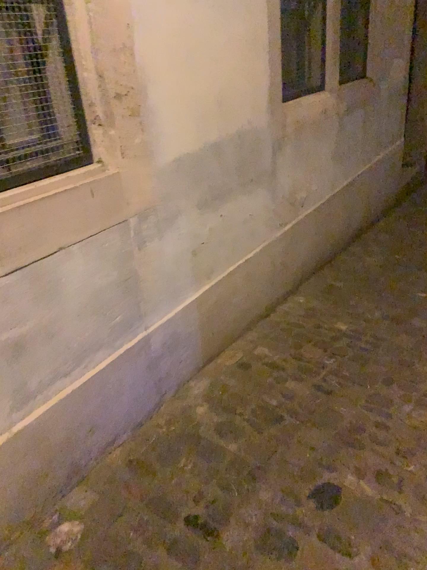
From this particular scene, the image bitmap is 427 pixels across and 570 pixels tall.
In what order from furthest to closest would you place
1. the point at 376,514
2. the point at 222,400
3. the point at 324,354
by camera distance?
the point at 324,354 > the point at 222,400 > the point at 376,514

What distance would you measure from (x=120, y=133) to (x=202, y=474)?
3.76 feet

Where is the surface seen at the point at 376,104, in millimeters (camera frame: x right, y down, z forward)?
(1286, -1369, 3723)

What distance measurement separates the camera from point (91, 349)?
1.54m

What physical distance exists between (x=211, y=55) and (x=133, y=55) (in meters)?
0.46

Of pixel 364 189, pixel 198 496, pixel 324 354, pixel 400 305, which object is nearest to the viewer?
pixel 198 496

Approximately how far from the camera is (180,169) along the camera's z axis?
1.77 m

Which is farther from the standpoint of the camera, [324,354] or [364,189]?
[364,189]

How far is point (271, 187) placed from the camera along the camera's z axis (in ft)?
7.92

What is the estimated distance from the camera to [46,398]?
141cm

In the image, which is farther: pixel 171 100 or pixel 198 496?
pixel 171 100

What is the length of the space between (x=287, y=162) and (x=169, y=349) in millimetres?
1246

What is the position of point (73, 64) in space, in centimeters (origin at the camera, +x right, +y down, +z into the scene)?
(-40, -61, 136)

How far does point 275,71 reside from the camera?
90.0 inches

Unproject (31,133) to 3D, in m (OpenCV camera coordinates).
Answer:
(-0.52, -0.42, 1.37)

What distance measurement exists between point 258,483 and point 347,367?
30.7 inches

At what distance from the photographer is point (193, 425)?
1800 millimetres

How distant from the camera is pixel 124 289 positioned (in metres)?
1.62

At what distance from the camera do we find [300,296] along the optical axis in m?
2.80

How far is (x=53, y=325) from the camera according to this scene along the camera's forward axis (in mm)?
1391

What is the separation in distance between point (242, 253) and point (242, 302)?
251 mm

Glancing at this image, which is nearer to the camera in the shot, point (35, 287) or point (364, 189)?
point (35, 287)

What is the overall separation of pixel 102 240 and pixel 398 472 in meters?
1.21
